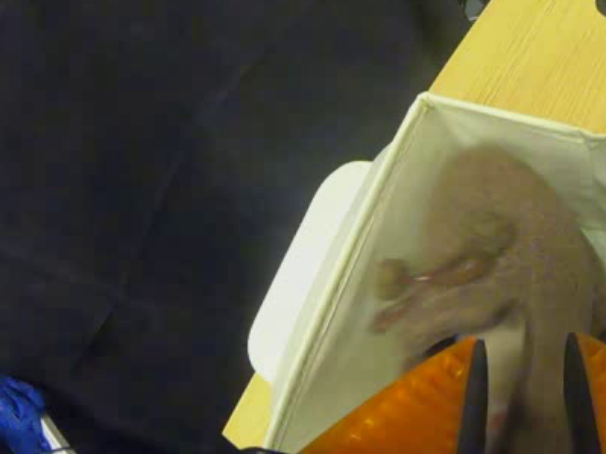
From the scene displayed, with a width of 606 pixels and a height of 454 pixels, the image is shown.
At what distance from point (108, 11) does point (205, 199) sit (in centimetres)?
40.3

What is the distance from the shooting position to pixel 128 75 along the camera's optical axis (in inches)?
26.49

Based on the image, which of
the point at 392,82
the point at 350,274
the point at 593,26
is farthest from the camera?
the point at 392,82

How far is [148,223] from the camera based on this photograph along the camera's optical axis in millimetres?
842

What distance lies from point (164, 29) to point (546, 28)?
522 mm

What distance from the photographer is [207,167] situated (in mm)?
849

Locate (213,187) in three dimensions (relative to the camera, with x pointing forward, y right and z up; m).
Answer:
(0.880, -0.162, 0.072)

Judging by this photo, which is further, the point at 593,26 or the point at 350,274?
the point at 593,26

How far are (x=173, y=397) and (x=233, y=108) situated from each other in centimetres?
74.1

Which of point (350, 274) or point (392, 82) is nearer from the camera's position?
point (350, 274)

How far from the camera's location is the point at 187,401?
3.641 ft

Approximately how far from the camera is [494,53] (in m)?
0.443

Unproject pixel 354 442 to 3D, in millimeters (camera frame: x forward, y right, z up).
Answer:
(98, 6, -52)

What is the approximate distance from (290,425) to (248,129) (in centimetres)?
67.1

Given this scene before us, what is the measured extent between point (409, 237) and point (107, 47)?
565 millimetres

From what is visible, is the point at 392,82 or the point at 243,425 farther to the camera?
the point at 392,82

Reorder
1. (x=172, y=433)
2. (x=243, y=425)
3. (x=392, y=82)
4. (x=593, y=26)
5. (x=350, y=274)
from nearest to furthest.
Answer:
1. (x=350, y=274)
2. (x=593, y=26)
3. (x=243, y=425)
4. (x=392, y=82)
5. (x=172, y=433)

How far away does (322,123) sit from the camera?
928mm

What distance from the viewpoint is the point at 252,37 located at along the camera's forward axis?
74.0cm

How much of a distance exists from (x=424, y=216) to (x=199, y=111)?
58.5cm

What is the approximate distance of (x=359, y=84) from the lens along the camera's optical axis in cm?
91.3

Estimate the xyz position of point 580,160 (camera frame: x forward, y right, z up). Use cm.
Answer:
(21.5, 13.5, 3.6)

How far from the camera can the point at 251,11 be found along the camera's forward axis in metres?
0.707
